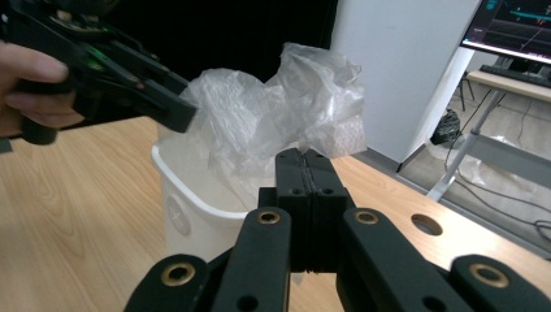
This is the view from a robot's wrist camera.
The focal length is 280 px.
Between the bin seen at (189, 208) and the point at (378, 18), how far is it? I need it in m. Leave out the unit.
1.774

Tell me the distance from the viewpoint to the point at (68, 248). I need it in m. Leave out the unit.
0.312

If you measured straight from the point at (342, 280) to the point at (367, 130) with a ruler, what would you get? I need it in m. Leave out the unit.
1.962

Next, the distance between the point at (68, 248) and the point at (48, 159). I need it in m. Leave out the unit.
0.200

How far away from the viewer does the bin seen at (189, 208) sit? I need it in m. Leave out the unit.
0.203

